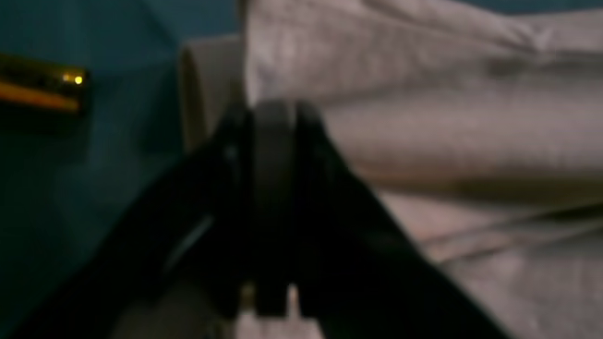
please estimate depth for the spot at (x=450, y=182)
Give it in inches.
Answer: 6.4 inches
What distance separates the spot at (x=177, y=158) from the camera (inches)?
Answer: 6.0 inches
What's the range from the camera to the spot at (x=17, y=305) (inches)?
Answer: 5.9 inches
